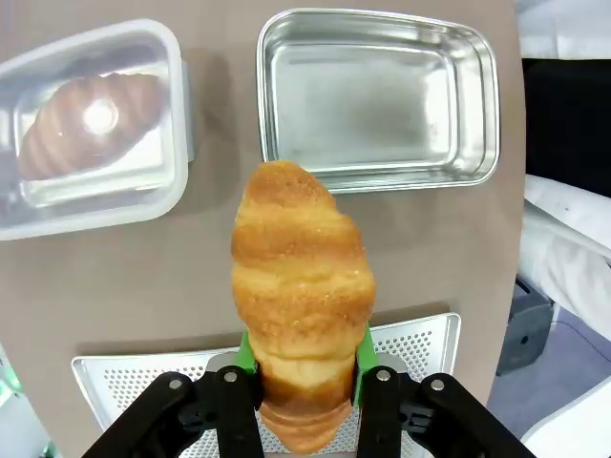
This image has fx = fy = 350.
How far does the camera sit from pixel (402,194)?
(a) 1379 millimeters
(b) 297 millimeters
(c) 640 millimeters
(b)

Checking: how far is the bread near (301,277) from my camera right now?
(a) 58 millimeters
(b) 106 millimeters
(b)

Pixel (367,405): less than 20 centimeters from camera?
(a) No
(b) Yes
(b)

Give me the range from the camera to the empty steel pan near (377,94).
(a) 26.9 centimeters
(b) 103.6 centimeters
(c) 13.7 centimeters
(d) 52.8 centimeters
(a)

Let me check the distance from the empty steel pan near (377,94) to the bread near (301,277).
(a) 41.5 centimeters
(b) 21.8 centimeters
(b)

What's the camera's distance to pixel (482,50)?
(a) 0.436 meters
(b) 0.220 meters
(b)

